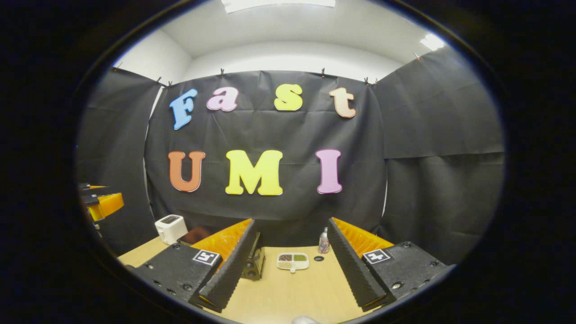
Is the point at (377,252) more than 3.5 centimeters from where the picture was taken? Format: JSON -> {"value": true}
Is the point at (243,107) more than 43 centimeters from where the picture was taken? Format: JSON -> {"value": true}
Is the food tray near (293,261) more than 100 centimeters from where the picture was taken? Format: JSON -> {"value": false}
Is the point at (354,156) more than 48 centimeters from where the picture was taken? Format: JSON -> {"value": true}
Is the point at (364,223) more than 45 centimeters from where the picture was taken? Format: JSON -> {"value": true}
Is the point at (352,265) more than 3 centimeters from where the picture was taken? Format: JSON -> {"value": true}
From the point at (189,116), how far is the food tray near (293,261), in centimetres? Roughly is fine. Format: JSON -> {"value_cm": 123}
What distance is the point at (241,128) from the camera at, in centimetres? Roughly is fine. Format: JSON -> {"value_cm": 89}
